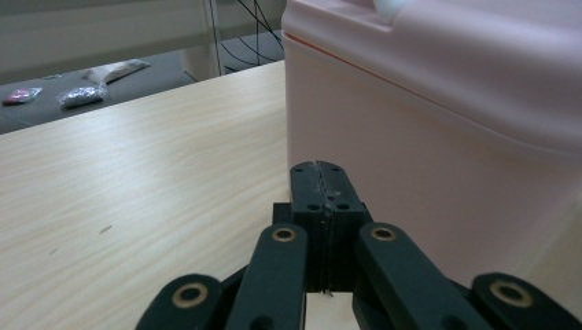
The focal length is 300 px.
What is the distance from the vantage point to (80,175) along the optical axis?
253 millimetres

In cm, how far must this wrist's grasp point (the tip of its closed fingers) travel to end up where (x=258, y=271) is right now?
5.9

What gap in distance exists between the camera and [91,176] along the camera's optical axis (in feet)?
0.826

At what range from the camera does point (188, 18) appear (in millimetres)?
1410

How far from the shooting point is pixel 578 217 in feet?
0.750

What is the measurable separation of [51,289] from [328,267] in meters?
0.185

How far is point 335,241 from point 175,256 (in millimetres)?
151

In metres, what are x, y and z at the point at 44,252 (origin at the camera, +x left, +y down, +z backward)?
(0.161, 0.057, -0.194)

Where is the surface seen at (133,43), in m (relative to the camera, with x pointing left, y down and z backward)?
(0.693, -0.537, -1.307)

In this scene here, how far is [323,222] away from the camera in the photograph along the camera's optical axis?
78mm

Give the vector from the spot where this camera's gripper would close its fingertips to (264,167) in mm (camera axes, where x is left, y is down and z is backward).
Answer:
(34, -6, -158)

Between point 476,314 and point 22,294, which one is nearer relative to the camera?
point 476,314

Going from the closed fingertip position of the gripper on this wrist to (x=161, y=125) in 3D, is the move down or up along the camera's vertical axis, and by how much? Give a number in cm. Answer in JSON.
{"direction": "up", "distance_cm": 4.9}

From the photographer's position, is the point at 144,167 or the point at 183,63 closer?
the point at 144,167

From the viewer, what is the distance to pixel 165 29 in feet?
4.493

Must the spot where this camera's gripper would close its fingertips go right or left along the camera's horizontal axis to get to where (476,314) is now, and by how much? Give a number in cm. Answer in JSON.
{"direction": "right", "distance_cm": 2.0}

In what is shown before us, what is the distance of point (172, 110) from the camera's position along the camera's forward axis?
13.65 inches

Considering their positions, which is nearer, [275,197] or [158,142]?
[275,197]

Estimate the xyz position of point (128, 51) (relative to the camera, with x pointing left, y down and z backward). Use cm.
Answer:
(71.7, -50.1, -130.7)

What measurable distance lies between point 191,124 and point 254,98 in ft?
0.305

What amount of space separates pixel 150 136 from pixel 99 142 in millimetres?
46

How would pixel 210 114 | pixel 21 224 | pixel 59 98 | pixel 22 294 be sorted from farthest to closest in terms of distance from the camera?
1. pixel 59 98
2. pixel 210 114
3. pixel 21 224
4. pixel 22 294

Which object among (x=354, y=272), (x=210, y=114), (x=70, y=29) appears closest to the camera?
(x=354, y=272)

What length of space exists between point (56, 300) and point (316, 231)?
0.179 meters

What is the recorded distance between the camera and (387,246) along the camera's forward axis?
0.065 meters

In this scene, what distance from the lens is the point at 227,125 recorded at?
12.81 inches

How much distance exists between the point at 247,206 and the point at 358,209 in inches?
6.44
